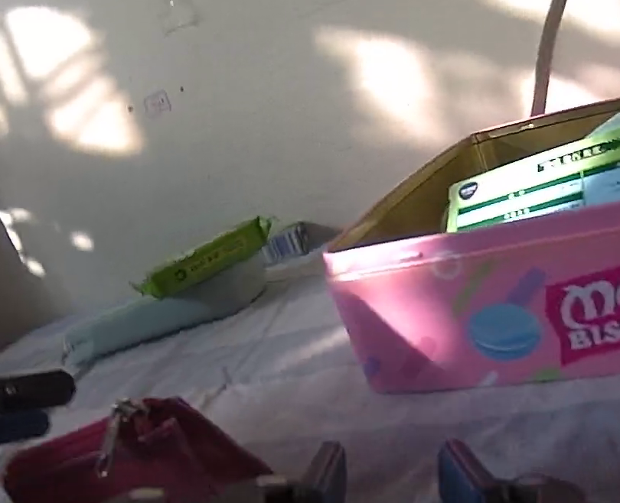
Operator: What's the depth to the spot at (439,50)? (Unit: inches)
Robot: 20.6 in.
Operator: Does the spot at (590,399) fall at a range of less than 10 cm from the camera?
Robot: No.
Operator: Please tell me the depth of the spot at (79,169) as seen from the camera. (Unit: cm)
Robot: 71.2 cm.
